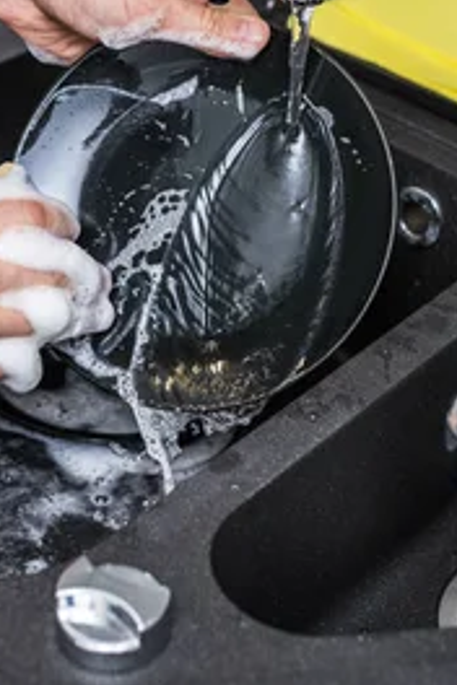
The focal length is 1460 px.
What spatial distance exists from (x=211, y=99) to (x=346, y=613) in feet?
0.97

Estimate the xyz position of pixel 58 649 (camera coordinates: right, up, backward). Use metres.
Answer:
(-0.06, -0.11, -0.55)

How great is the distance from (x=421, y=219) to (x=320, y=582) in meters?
0.25

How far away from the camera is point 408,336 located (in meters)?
0.72

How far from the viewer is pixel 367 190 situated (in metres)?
0.81

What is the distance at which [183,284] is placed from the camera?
815 mm

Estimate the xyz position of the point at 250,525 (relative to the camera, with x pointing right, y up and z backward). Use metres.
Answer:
(0.01, -0.08, -0.63)

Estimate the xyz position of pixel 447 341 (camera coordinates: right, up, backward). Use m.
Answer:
(0.11, 0.00, -0.72)

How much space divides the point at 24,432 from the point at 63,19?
0.78ft

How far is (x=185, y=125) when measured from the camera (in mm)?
836

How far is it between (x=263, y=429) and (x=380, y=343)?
0.09 meters

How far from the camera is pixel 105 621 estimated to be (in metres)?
0.54

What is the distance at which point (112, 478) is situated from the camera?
80 cm

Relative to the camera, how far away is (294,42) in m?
0.77

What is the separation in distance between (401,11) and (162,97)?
222 millimetres

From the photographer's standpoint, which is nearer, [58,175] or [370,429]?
[370,429]

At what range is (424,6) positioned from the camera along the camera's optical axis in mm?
979

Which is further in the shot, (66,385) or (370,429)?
(66,385)

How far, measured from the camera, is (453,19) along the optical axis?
3.17 ft

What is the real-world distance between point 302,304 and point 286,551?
175 millimetres

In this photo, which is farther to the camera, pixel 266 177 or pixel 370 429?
pixel 266 177
